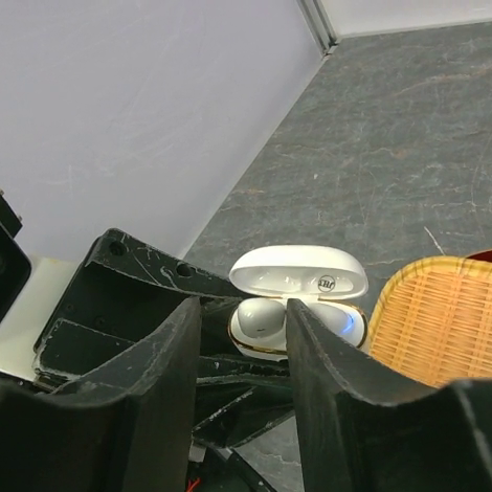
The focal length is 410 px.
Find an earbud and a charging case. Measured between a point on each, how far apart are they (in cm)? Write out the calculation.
Earbud: at (262, 316), depth ~ 15.6 cm
Charging case: at (321, 274), depth ~ 15.3 cm
Offset in the image plane ~ 2.7 cm
Depth offset = 15.6 - 15.3 = 0.3 cm
Straight-line distance = sqrt(offset in the image plane**2 + depth offset**2) = sqrt(2.7**2 + 0.3**2) = 2.7 cm
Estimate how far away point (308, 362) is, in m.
0.097
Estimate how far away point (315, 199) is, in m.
0.602
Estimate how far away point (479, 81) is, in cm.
55.8
